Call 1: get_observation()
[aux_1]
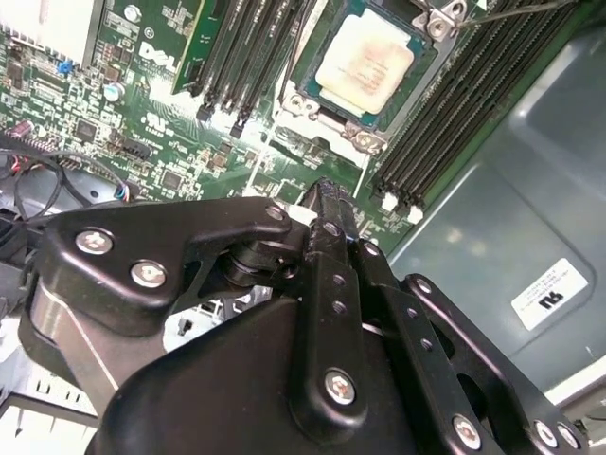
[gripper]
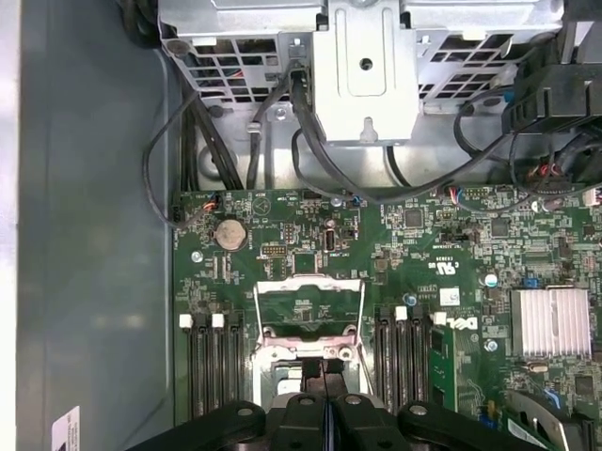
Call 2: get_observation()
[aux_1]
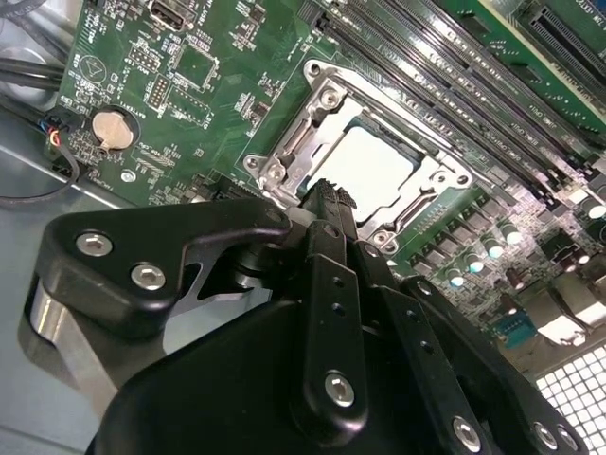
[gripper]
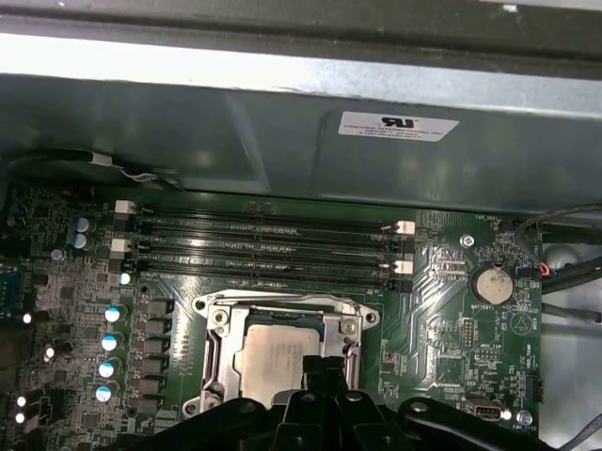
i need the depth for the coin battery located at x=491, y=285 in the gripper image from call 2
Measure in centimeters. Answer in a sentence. The coin battery located at x=491, y=285 in the gripper image from call 2 is at a depth of 20.2 centimetres.
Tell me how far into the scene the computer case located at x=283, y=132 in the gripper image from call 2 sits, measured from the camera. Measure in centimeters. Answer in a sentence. The camera's distance to the computer case located at x=283, y=132 in the gripper image from call 2 comes out to 11.2 centimetres.
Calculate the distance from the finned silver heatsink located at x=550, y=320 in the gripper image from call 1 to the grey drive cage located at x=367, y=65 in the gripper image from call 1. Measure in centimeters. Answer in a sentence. Measured point to point, the finned silver heatsink located at x=550, y=320 in the gripper image from call 1 and the grey drive cage located at x=367, y=65 in the gripper image from call 1 are 19.7 centimetres apart.
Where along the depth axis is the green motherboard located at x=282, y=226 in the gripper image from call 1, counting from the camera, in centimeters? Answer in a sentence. The depth of the green motherboard located at x=282, y=226 in the gripper image from call 1 is 25.1 centimetres.
